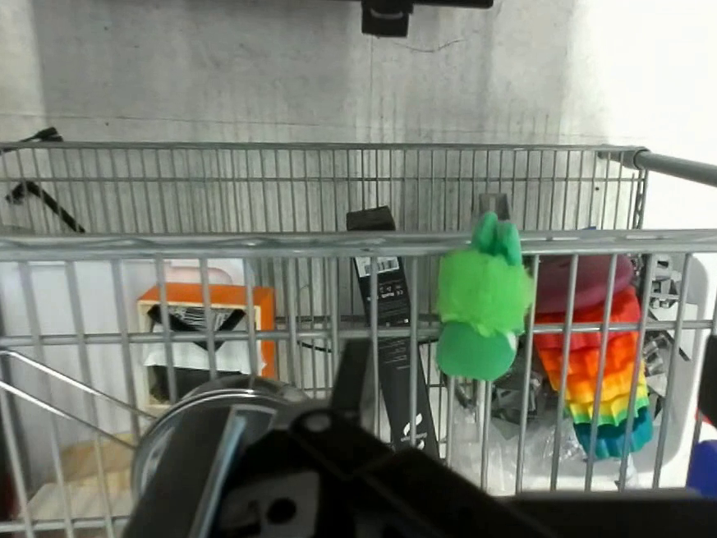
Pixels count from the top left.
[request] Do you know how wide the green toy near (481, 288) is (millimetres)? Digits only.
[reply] 48
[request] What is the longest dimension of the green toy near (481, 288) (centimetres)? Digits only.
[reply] 9.2
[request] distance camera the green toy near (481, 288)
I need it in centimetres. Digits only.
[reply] 29.7
